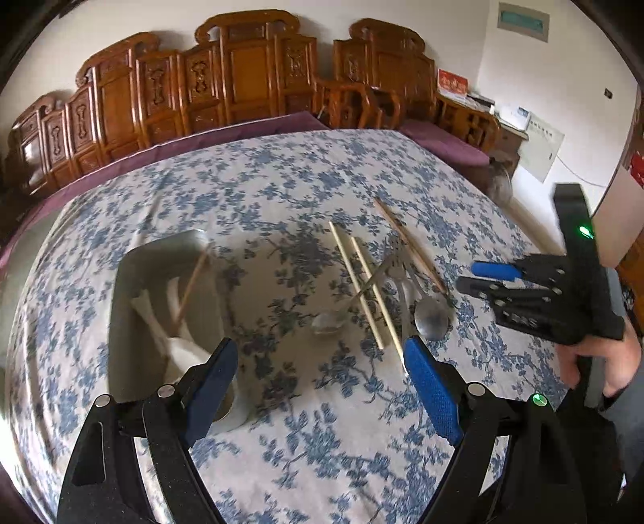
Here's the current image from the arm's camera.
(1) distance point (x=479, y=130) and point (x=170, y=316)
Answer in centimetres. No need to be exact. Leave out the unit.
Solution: 153
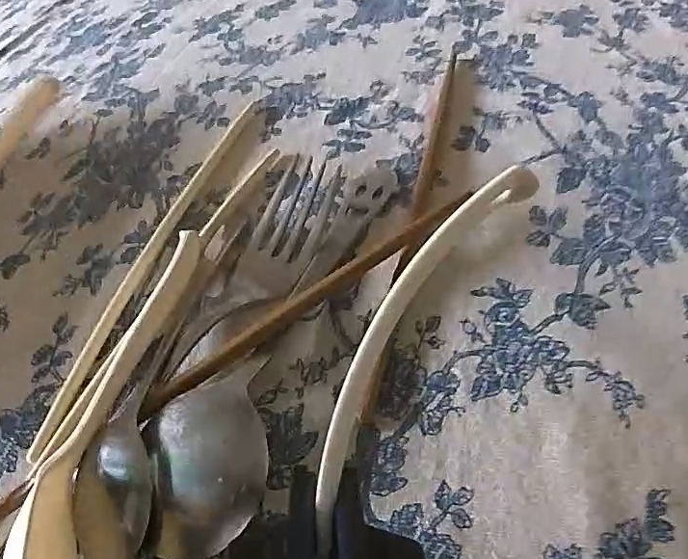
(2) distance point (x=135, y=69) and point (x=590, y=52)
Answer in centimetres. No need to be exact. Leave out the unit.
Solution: 26
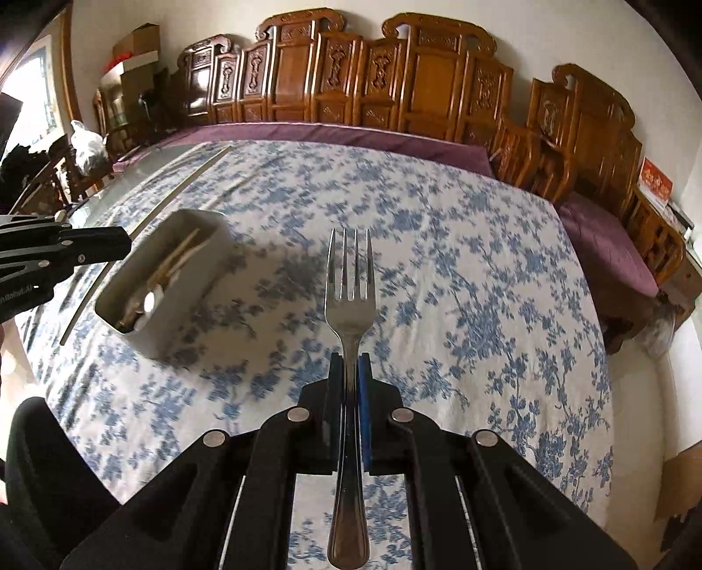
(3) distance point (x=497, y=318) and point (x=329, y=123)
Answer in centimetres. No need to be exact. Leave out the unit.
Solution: 120
